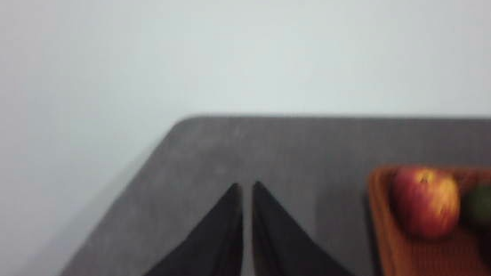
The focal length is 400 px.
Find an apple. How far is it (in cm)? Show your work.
Location: (425, 197)
Edge pixels: (425, 166), (425, 238)
Size in the image = 238 − 166 = 72 px
Actual size ≈ 7.7 cm
Depth = focal length × actual size ÷ size in the image = 400 × 7.7 ÷ 72 = 42.8 cm
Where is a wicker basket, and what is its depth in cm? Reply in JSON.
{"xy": [446, 272], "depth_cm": 40.1}
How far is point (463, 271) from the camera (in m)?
0.402
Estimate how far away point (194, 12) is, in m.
0.731
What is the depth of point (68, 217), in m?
0.887
